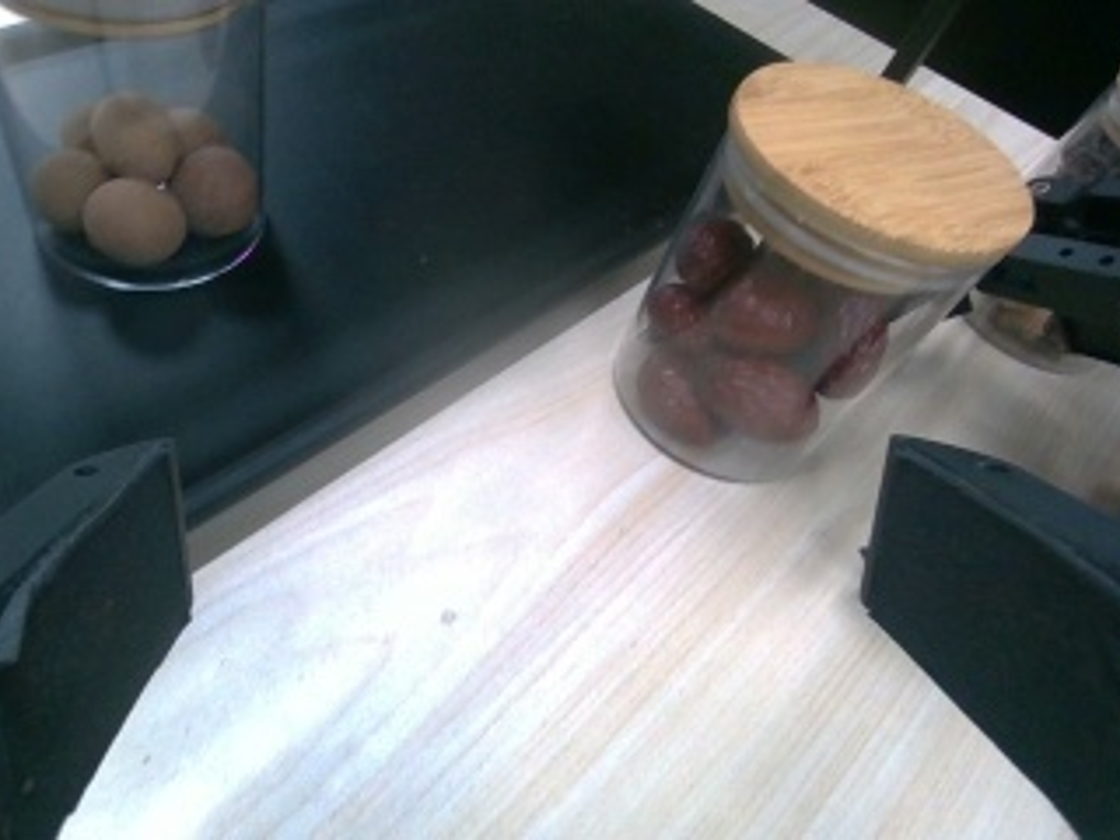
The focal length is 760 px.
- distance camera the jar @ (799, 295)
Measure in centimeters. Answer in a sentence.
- The jar @ (799, 295) appears at a camera distance of 16.7 cm.
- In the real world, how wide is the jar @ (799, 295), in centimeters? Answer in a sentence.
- The jar @ (799, 295) is approximately 6.1 cm in width.
